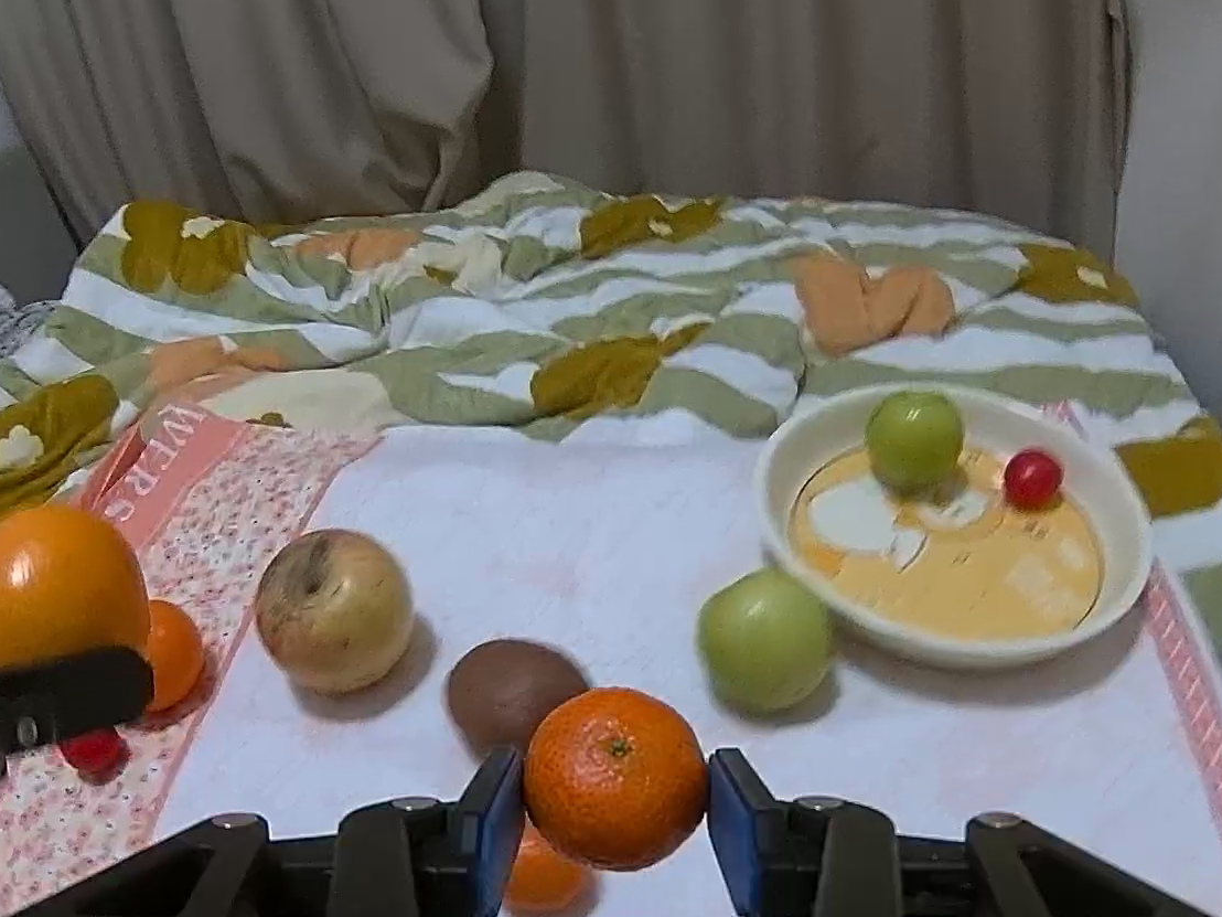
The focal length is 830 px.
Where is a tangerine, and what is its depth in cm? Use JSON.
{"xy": [613, 761], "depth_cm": 13.1}
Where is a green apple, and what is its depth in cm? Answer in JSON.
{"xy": [767, 627], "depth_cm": 31.1}
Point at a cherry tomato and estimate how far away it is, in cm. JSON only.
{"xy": [1030, 478], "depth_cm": 38.7}
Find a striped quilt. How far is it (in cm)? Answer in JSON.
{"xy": [546, 304], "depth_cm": 104.8}
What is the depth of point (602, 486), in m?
0.455
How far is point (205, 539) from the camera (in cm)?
46.1
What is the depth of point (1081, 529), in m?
0.380
